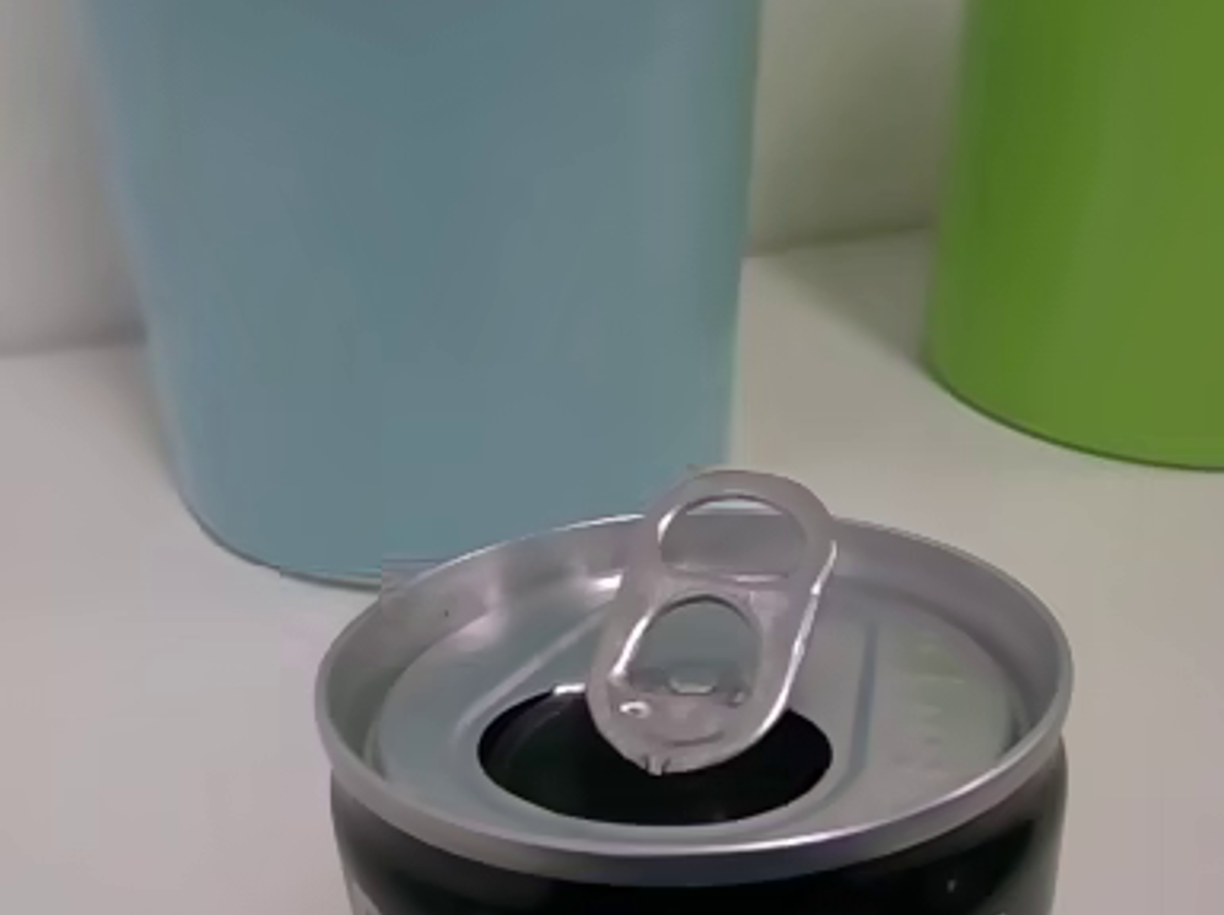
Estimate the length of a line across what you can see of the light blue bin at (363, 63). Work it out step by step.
True size: about 13.8 cm
Edges: (96, 63), (755, 63)
Size in pixels = 755 - 96 = 659 px
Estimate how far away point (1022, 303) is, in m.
0.374
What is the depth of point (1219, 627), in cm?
29.7
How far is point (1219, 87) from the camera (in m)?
0.317
